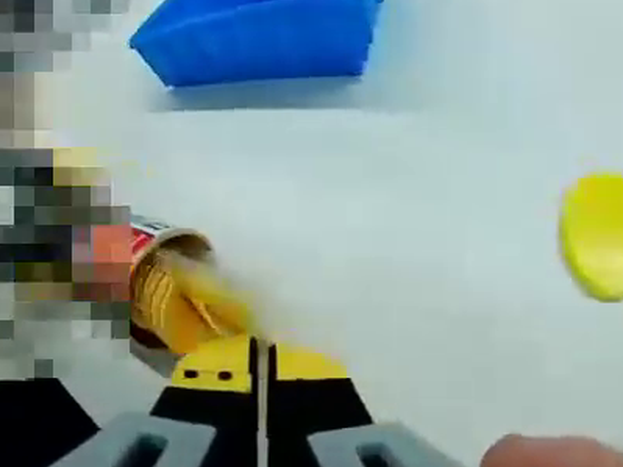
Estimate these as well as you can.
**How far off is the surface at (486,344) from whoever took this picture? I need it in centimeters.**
13.4 centimeters

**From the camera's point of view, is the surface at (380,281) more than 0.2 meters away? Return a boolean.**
false

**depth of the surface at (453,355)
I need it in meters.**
0.138 meters

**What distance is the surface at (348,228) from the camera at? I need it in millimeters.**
181 millimeters

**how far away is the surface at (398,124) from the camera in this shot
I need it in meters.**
0.198 meters

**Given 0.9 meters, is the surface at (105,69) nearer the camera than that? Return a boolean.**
true

